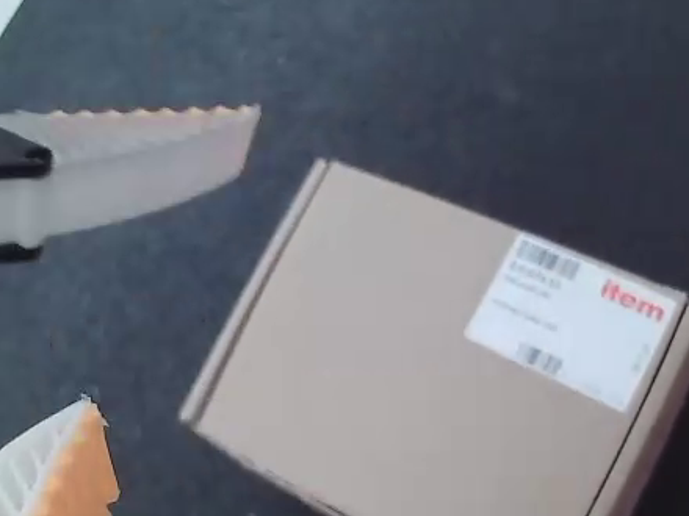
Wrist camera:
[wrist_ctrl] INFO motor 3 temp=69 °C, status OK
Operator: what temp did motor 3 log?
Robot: 69 °C
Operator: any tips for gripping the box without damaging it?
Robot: Grip opposite sides, don't squeeze hard
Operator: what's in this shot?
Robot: A closed brown cardboard box with a white "item" label sits on a dark surface, with the gripper's ribbed fingers at the left.
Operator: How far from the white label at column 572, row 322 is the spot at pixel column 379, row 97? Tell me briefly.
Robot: About 22.9cm.
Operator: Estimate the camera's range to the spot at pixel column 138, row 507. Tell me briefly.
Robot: 43.9cm, roughly.
